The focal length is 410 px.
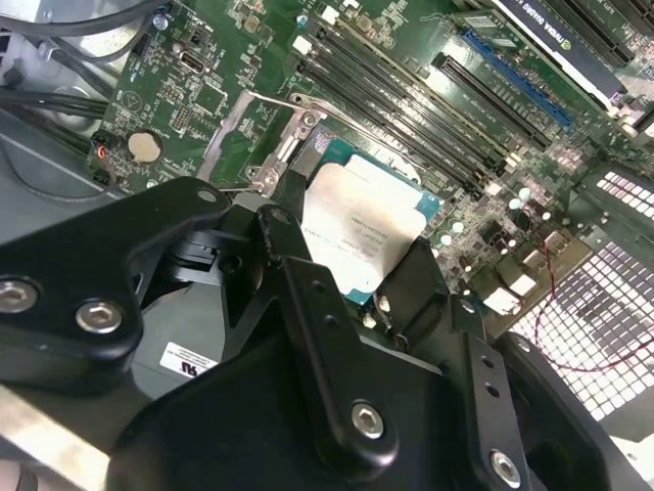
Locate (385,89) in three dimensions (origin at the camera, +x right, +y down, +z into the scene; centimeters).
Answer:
(3.7, -9.4, 24.8)

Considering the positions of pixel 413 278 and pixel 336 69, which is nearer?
pixel 413 278

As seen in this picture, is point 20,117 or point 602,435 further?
point 20,117

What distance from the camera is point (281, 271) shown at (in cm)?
8.8

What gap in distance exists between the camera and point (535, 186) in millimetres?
282

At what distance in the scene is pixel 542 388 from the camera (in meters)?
0.099

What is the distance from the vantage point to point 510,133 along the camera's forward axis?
0.863 ft

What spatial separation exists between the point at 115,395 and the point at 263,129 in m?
0.223

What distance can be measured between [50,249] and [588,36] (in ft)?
0.934

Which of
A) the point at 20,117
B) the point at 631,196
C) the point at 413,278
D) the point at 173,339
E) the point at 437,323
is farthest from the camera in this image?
the point at 20,117

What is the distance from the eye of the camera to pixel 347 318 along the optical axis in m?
0.082

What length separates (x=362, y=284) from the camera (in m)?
0.155

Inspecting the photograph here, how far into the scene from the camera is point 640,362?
209mm

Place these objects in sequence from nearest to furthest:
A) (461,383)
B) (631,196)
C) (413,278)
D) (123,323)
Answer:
1. (123,323)
2. (461,383)
3. (413,278)
4. (631,196)

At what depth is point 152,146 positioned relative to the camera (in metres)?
0.260

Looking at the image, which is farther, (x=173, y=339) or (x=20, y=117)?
(x=20, y=117)

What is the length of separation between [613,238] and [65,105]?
366mm

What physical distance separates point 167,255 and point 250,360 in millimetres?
42

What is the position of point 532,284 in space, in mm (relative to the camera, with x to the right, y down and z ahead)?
(149, 30, 288)

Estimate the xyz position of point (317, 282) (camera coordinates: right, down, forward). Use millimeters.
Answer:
(-2, 9, 88)

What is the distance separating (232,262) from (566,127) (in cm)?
25.1

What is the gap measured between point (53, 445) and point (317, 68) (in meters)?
0.232

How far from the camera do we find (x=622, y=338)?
0.223m
